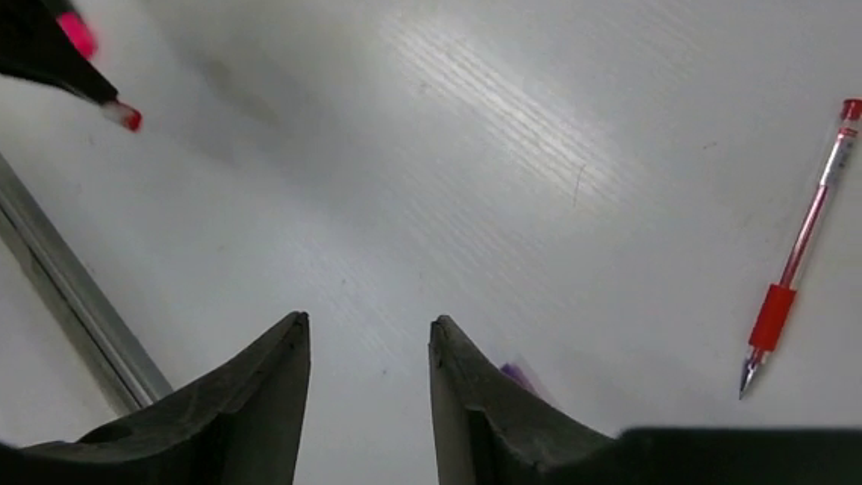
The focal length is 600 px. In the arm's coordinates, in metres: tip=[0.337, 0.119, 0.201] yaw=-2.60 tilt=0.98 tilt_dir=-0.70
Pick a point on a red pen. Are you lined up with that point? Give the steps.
Red pen: at (779, 299)
Where the gripper would land if it went straight down: (532, 297)
Error right in the picture ≈ 0.110 m
Error up in the picture ≈ 0.001 m
Picture right, in the arm's axes = (cos(yaw), sin(yaw)) = (cos(-2.60), sin(-2.60)) = (-0.857, -0.516)
Picture up, in the arm's axes = (-sin(yaw), cos(yaw)) = (0.516, -0.857)
Move = error right · picture right + error up · picture up = 0.110 · (-0.857, -0.516) + 0.001 · (0.516, -0.857) = (-0.094, -0.058) m
Goal = tip + move = (0.337, 0.119) + (-0.094, -0.058) = (0.243, 0.061) m
Length of the move = √((-0.094)² + (-0.058)²) = 0.110 m
Lined up (within 0.02 m)? 0.110 ≥ 0.02, so no
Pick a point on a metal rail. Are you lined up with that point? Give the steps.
Metal rail: at (126, 372)
Where the gripper would land if it went straight down: (532, 297)
Error right in the picture ≈ -0.318 m
Error up in the picture ≈ -0.065 m
Picture right, in the arm's axes = (cos(yaw), sin(yaw)) = (cos(-2.60), sin(-2.60)) = (-0.857, -0.516)
Picture up, in the arm's axes = (-sin(yaw), cos(yaw)) = (0.516, -0.857)
Move = error right · picture right + error up · picture up = -0.318 · (-0.857, -0.516) + (-0.065) · (0.516, -0.857) = (0.239, 0.220) m
Goal = tip + move = (0.337, 0.119) + (0.239, 0.220) = (0.576, 0.339) m
Length of the move = √(0.239² + 0.220²) = 0.325 m
Lined up (within 0.02 m)? 0.325 ≥ 0.02, so no
